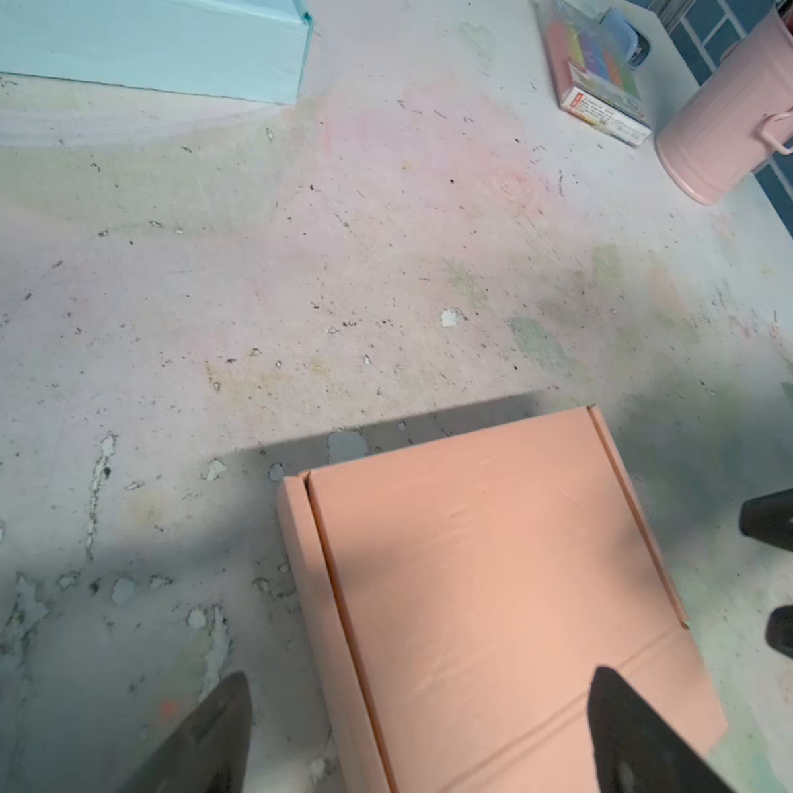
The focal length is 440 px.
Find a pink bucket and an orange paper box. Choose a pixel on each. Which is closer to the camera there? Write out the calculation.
Pink bucket: pixel (766, 97), depth ≈ 38.1 cm
Orange paper box: pixel (480, 571), depth ≈ 16.3 cm
Depths: 16.3 < 38.1
Closer to the camera: orange paper box
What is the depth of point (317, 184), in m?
0.252
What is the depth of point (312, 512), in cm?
14.6
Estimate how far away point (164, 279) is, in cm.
19.6
